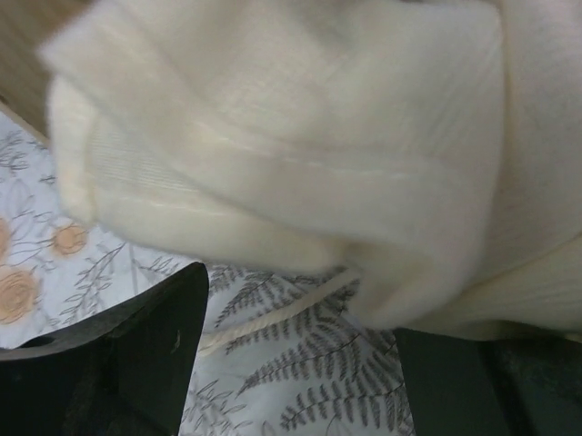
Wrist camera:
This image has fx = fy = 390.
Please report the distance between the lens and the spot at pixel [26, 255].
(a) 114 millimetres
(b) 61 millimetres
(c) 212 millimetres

(c)

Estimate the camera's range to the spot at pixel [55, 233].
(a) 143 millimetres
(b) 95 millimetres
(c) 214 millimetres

(c)

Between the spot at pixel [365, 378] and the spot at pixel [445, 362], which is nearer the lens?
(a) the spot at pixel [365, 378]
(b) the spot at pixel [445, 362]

(b)

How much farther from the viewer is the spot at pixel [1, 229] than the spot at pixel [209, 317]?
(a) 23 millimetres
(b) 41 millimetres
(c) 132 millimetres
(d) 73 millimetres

(b)

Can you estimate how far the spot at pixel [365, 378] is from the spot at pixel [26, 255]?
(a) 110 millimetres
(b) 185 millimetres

(b)

